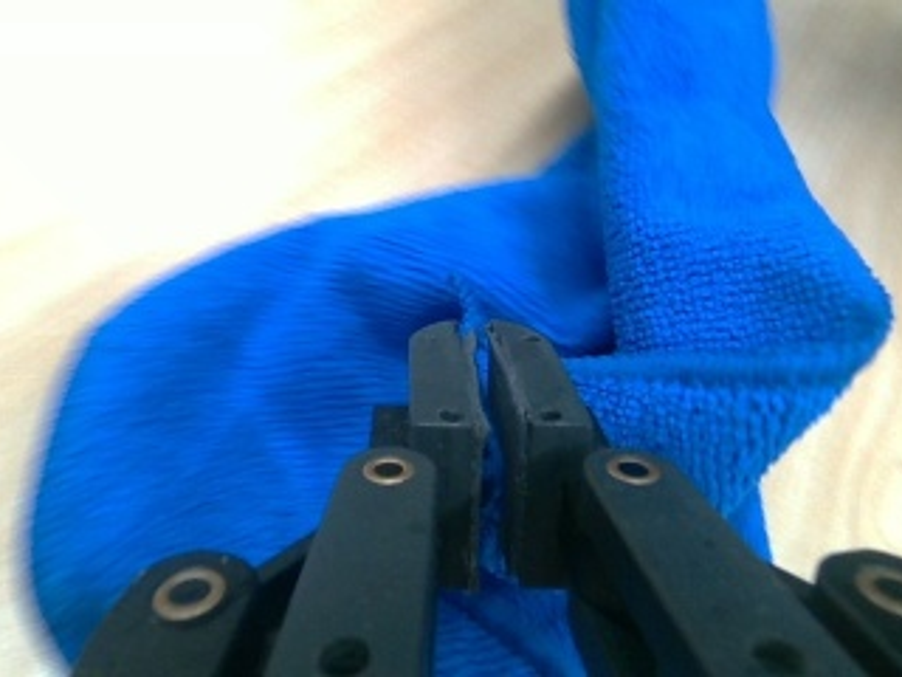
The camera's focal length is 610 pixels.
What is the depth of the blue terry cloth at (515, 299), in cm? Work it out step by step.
Real size: about 14.5 cm
Edge pixels: (77, 368), (849, 248)
Size in the image = sqrt((849 - 77)^2 + (368 - 248)^2) = 781 px
Depth = focal length * real size / size in the image = 610 * 14.5 / 781 = 11.3 cm
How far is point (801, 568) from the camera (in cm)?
12.8
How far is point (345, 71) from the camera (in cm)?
21.0
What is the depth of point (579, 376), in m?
0.113
